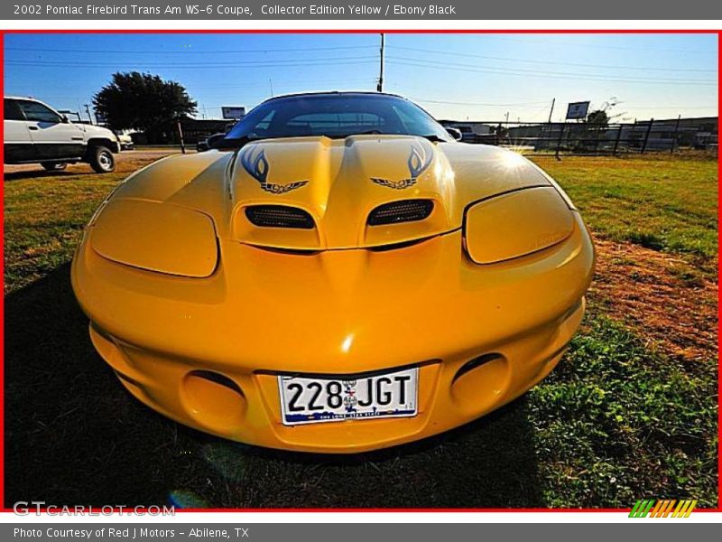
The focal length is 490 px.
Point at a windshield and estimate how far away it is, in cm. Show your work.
Pixel: (336, 117)
Opposite edges: (229, 132), (431, 117)
Size in the image = √((431 − 229)² + (132 − 117)²) = 203 px
Physical size ≈ 133.8 cm
Distance from the camera = focal length × physical size ÷ size in the image = 490 × 133.8 ÷ 203 = 323.0 cm
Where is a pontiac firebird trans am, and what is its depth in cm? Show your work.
Pixel: (332, 277)
Opposite edges: (76, 288), (592, 266)
Size in the image = √((592 − 76)² + (288 − 266)²) = 516 px
Physical size ≈ 183.1 cm
Distance from the camera = focal length × physical size ÷ size in the image = 490 × 183.1 ÷ 516 = 173.9 cm
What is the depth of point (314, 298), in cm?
159.4
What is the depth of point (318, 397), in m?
1.614
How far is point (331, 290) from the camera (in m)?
1.611
